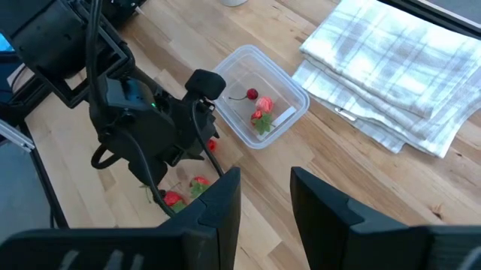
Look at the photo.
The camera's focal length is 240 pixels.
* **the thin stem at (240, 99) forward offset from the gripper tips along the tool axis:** 14.2 inches
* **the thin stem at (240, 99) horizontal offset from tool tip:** 0.7 inches to the left
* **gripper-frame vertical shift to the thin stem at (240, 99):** 1.6 inches down
